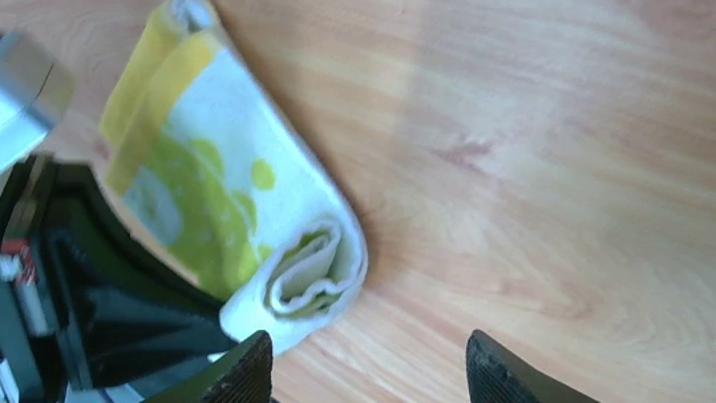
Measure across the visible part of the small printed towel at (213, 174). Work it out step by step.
Real size ≈ 16.0 cm
Edges: (131, 54), (319, 327)
Size in pixels = √((319 − 131)² + (327 − 54)²) = 331 px
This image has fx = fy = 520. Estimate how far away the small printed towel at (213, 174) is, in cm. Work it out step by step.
Distance = focal length × real size ÷ size in pixels = 520 × 16.0 ÷ 331 = 25.1 cm
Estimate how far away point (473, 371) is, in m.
0.140
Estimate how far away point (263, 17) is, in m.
0.209
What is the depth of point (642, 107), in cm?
14.3
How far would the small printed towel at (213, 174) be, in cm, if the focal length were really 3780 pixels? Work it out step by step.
Distance = focal length × real size ÷ size in pixels = 3780 × 16.0 ÷ 331 = 182.7 cm
